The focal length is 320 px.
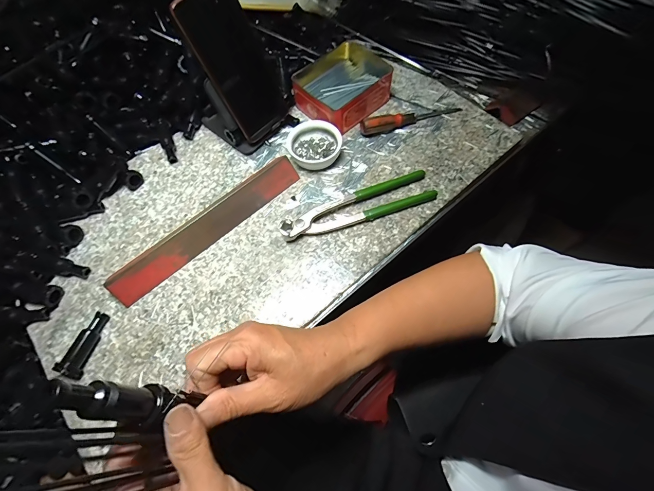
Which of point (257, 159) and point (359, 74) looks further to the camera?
point (359, 74)

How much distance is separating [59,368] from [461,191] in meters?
0.498

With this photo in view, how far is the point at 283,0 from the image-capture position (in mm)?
546

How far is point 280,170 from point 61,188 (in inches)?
11.23

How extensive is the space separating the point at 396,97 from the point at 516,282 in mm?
342

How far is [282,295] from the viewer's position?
36.4 centimetres

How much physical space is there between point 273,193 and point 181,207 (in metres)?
0.124

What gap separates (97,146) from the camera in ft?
1.479

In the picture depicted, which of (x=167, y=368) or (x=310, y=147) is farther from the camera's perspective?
(x=310, y=147)

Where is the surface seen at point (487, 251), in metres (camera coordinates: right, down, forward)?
(0.160, 0.006, 0.316)

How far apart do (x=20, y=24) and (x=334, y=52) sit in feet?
1.378

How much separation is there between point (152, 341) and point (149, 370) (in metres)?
0.031

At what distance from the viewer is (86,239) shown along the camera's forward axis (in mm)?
410

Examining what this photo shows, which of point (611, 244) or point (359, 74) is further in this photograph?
point (611, 244)

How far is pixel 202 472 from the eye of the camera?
0.181m

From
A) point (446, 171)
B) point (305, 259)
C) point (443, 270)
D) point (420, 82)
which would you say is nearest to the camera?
point (443, 270)

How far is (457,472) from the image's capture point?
0.231 metres

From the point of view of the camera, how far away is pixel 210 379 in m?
0.220

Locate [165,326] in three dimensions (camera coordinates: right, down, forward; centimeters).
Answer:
(-18.0, 9.0, 35.5)

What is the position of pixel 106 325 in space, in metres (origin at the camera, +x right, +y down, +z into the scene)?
(-0.248, 0.089, 0.359)

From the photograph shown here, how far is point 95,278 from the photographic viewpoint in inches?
15.16

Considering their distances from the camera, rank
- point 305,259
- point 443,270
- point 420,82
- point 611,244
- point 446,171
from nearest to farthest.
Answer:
point 443,270, point 305,259, point 446,171, point 420,82, point 611,244

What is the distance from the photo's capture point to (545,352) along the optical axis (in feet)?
0.732
